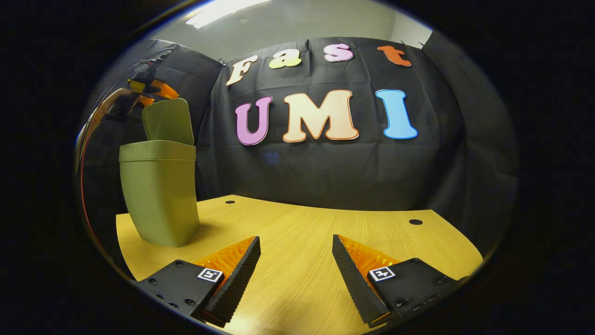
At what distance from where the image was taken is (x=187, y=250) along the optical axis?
232 mm

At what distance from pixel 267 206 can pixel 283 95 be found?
65.6 centimetres

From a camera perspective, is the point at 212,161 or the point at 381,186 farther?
the point at 212,161

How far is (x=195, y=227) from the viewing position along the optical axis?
1.117 feet

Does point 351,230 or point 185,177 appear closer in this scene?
point 185,177

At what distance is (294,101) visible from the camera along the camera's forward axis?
0.66 meters

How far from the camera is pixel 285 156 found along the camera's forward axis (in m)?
0.70

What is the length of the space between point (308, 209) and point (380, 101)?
0.65 meters

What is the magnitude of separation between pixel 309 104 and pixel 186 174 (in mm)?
610

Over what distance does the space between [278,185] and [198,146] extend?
751 millimetres

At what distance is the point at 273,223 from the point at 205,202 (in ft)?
1.51

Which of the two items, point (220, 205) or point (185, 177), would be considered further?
point (220, 205)

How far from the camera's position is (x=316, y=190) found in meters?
0.66

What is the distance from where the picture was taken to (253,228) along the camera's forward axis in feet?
1.40

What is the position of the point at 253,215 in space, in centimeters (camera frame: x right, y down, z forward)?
(-17.4, 19.3, 53.8)

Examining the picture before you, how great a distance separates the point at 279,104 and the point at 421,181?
2.647 ft

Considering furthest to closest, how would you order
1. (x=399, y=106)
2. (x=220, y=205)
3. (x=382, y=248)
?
1. (x=220, y=205)
2. (x=399, y=106)
3. (x=382, y=248)

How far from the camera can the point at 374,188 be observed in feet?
1.79

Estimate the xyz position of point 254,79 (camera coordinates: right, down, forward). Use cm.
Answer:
(-29.4, -71.7, 77.5)

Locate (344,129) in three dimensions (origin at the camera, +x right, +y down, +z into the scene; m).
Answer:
(0.199, -0.208, 0.577)

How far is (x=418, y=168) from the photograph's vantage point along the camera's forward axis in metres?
0.45

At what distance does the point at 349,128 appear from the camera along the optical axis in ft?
1.86

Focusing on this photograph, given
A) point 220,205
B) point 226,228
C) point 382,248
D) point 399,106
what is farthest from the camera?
point 220,205
